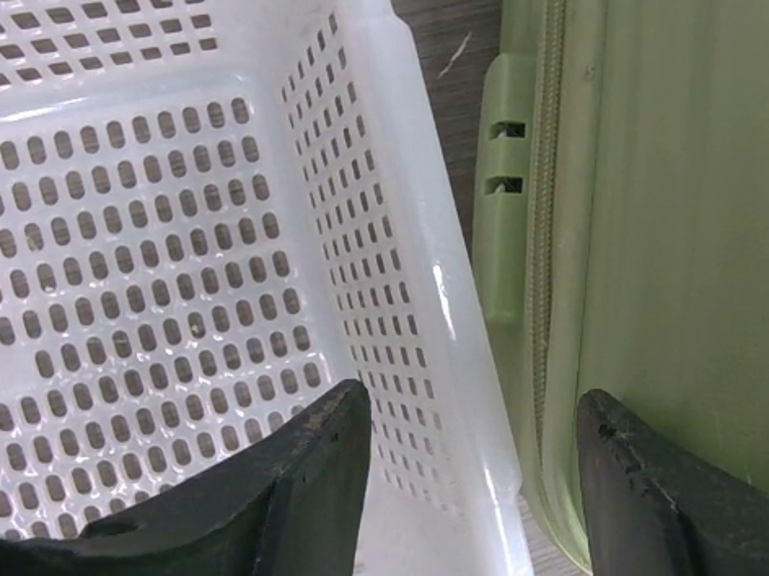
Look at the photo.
Which way should the white perforated basket @ (127, 238) slide to reach the nearer side edge of the photo, right or left? Answer: left
Suppose the picture is rotated 270 degrees clockwise. Is the zip slider then in the top or bottom half? Answer: top
